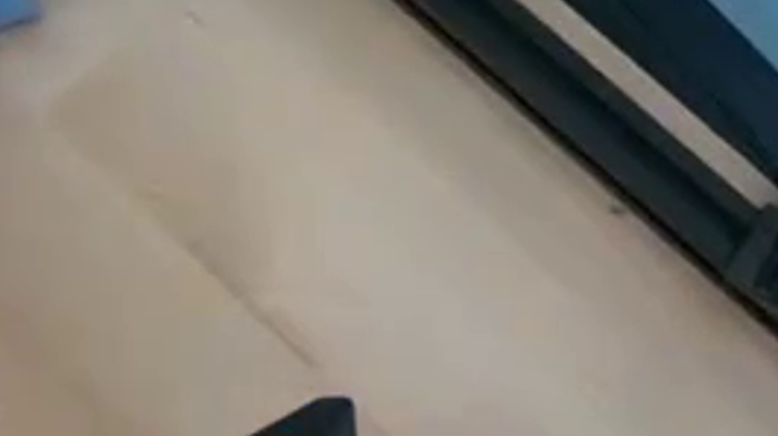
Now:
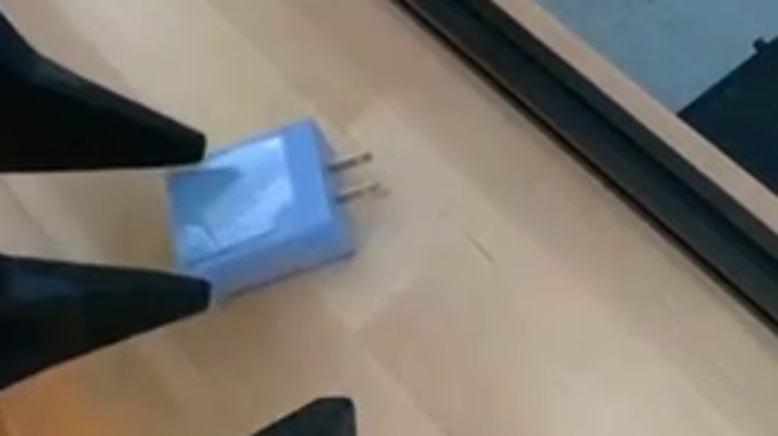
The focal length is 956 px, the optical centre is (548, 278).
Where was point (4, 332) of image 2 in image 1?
out of view
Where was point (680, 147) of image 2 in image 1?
out of view
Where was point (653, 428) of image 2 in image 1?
[390, 212]
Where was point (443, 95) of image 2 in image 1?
out of view
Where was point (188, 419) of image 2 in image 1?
out of view
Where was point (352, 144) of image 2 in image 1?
out of view
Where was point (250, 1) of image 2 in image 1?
out of view
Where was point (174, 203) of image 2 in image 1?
out of view
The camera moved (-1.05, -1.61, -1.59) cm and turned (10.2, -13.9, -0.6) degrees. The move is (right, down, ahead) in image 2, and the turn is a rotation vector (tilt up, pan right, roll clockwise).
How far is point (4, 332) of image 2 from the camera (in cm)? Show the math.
In image 1: out of view, so can't triangulate
Depth by eye ≈ 25.2 cm
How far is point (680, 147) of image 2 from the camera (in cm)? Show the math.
In image 1: out of view, so can't triangulate
Depth by eye ≈ 32.4 cm
